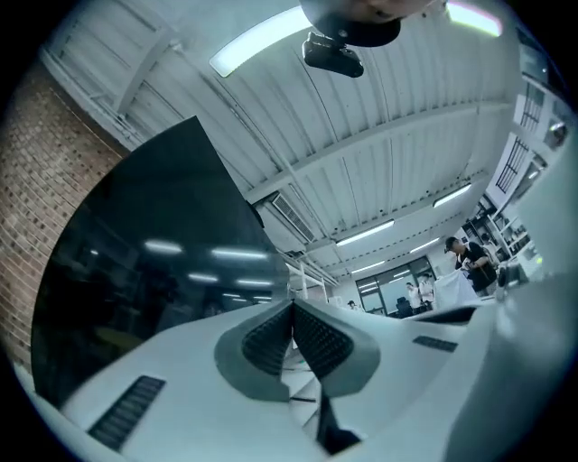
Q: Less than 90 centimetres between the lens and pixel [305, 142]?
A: no
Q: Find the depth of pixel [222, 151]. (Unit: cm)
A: 134.9 centimetres
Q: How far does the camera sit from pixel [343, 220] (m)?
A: 2.608 metres
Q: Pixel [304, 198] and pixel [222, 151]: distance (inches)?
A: 51.9 inches
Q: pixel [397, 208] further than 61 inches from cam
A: yes
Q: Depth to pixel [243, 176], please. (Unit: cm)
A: 165.6 centimetres
